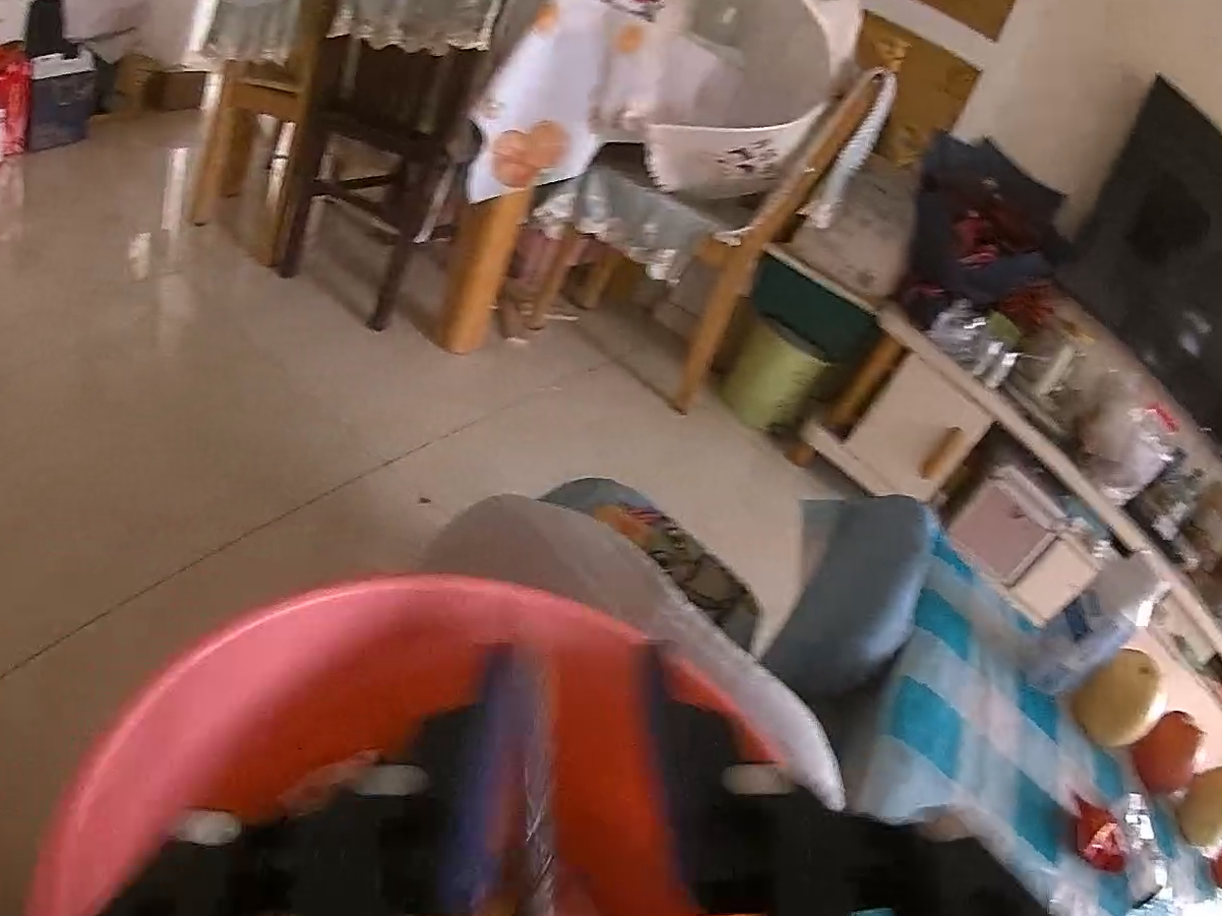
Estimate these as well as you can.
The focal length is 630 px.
width of the green waste bin @ (772, 379)?

202 millimetres

Of the blue cushion @ (850, 618) and the green waste bin @ (772, 379), which sits deeper in the scene?

the green waste bin

